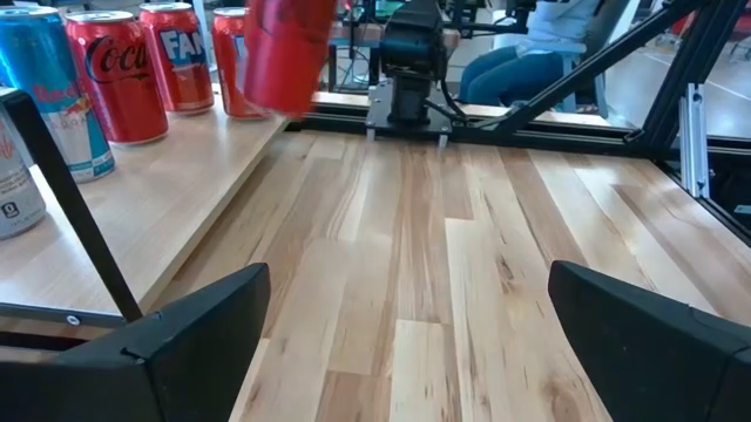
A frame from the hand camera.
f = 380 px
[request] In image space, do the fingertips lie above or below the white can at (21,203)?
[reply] below
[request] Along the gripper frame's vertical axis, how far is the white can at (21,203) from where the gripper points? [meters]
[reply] 0.030 metres down
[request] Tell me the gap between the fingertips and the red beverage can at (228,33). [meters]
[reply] about 0.414 metres
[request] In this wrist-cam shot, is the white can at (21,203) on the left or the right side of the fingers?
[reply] left
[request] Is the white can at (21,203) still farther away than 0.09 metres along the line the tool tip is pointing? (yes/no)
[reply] yes
